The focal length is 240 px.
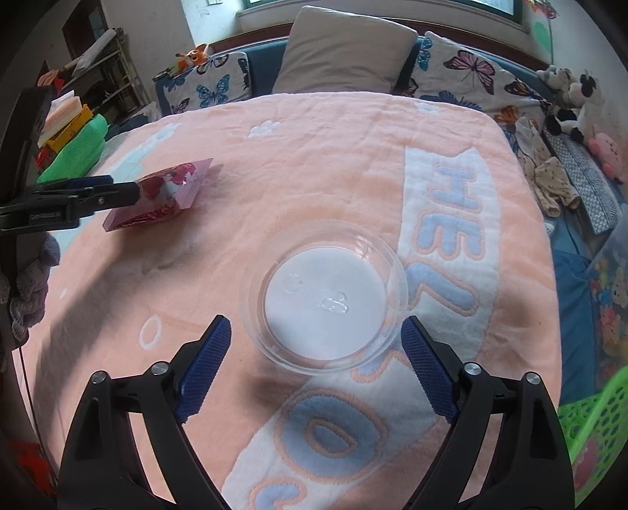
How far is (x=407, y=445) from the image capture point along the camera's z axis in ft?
0.294

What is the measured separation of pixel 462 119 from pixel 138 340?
429 mm

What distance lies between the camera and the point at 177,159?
0.906 feet

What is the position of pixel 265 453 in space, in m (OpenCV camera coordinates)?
(-0.028, 0.110, 0.096)

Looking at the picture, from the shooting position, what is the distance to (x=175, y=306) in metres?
0.153

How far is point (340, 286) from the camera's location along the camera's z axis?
0.147 m

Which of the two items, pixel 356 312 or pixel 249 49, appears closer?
pixel 356 312

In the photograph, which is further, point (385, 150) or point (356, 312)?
point (385, 150)

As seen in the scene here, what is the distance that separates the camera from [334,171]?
0.206 meters

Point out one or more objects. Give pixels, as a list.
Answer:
- clear plastic lid (323, 295)
- green mesh basket (592, 427)

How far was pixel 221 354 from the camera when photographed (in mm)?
102

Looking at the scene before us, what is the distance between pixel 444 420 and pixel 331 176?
19.9cm

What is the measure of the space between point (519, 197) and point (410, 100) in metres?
0.217

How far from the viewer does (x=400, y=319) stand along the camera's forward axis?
131 mm

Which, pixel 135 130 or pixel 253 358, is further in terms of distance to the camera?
pixel 135 130

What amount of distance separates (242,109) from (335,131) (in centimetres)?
19.3

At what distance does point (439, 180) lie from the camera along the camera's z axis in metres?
0.189

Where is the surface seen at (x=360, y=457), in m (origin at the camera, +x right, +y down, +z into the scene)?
(0.023, 0.106, 0.090)
